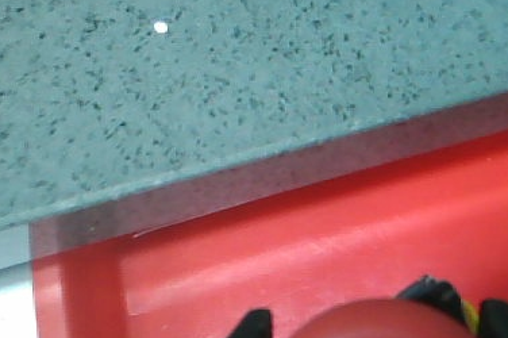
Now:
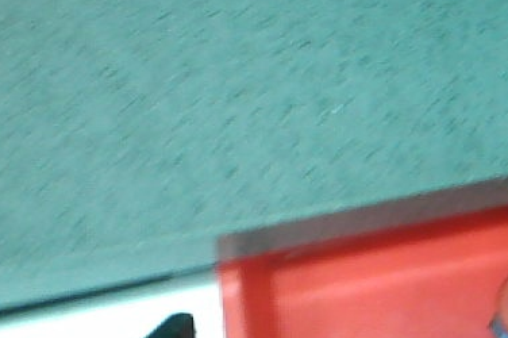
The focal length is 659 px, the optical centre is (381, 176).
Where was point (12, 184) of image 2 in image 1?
out of view
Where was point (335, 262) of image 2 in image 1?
[205, 237]
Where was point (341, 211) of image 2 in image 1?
[169, 182]
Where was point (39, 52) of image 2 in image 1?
out of view
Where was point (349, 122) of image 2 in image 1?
[178, 47]
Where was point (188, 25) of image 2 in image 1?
out of view
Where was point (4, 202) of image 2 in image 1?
out of view
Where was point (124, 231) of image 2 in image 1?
out of view
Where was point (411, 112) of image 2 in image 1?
[270, 28]
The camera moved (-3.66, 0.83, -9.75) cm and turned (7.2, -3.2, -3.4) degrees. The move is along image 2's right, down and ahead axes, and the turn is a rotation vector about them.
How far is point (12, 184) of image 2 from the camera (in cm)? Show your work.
In image 1: out of view, so can't triangulate
Estimated depth ≈ 33.5 cm
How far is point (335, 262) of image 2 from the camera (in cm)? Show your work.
In image 1: (205, 237)
Lens distortion: small
Corrected for the turn = (205, 237) rotated by (-7.2, 3.2, 3.4) degrees = (235, 311)
Shift in x = 235 − 335 = -100 px
Pixels from centre = 235 − 381 = -146 px
Depth = (focal length × move right − pixels from centre × move ahead) ÷ shift = (659 × (-3.66) − (-146) × (-9.75)) ÷ (-100) = (-2411.94 − 1423.5) ÷ (-100) = -3835.44 ÷ (-100) = 38.4 cm
